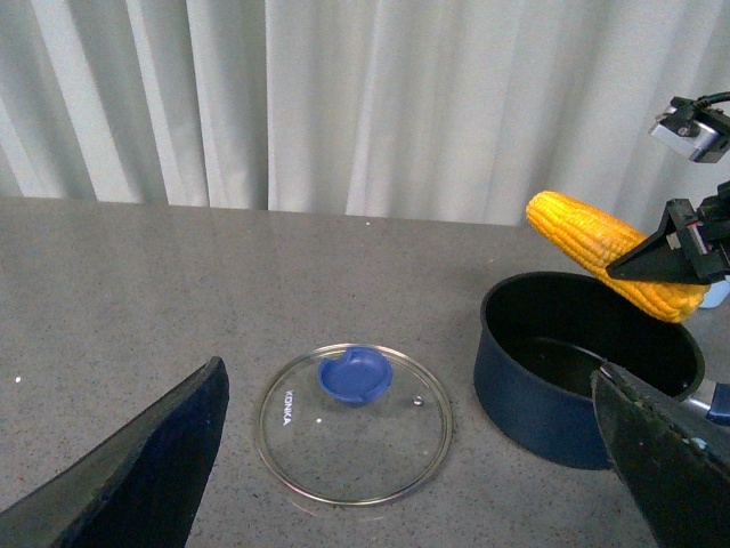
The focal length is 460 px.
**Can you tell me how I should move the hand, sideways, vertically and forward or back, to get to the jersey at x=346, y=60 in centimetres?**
The camera can't see the jersey from here.

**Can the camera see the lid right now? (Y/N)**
Y

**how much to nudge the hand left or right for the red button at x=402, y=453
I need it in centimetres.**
I don't see the red button anywhere in the frame.

